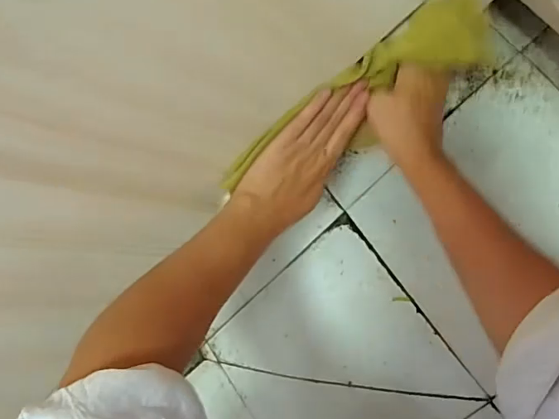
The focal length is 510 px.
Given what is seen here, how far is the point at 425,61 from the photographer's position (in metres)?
0.419

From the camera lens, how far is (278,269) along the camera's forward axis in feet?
2.305

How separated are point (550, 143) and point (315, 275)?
0.343 metres

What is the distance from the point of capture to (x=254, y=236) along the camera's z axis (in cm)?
40.6

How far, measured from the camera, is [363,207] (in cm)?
63.9

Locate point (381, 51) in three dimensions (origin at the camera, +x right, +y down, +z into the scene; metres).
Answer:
(0.085, -0.137, 0.421)

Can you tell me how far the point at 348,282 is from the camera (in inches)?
25.28

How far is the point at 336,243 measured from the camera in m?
0.655

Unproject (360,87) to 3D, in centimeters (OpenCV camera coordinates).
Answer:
(7.1, -11.0, 44.4)

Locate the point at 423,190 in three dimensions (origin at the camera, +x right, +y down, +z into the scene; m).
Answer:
(0.115, -0.015, 0.397)

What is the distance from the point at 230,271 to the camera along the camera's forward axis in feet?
1.267

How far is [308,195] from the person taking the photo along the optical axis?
45.2cm

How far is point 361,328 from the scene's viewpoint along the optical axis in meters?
0.630
